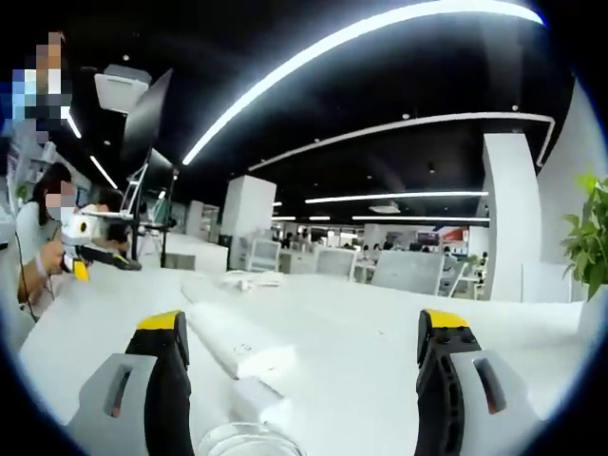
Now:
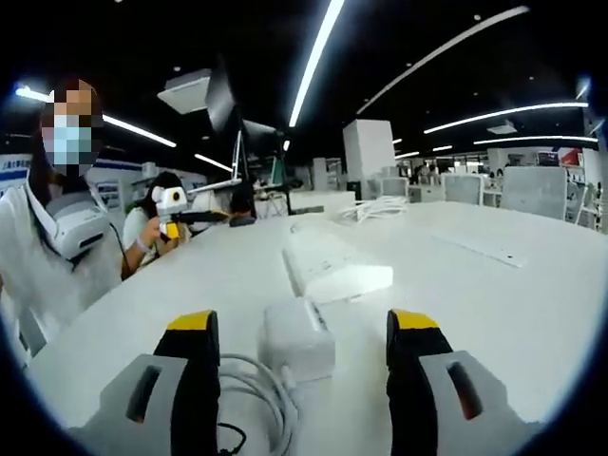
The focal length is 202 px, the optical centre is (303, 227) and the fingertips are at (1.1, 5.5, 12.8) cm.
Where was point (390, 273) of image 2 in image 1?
[292, 353]
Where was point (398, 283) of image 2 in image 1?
[298, 362]
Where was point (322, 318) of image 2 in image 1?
[273, 389]
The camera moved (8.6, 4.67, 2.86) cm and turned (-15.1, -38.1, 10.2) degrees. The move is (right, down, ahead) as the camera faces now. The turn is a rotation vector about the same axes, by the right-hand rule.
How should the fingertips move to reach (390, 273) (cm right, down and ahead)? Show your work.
Match in image 1: (292, 353)
Lens distortion: too large to triangulate
Depth by eye ≈ 18.3 cm
Right of the camera ≈ 8.7 cm
Down from the camera ≈ 4.5 cm
From the fingertips = (right, down, depth) − fingertips = (8.7, 4.5, 18.3) − (1.1, 5.5, 12.8) = (7.6, -1.0, 5.5) cm
Is that point where the fingertips would close? no
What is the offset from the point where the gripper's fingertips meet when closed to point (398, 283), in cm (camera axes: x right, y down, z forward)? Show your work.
Match in image 1: (298, 362)
Lens distortion: too large to triangulate
Depth by eye ≈ 19.4 cm
Right of the camera ≈ 10.3 cm
Down from the camera ≈ 6.0 cm
From the fingertips = (right, down, depth) − fingertips = (10.3, 6.0, 19.4) − (1.1, 5.5, 12.8) = (9.2, 0.5, 6.6) cm
Is that point where the fingertips would close? no
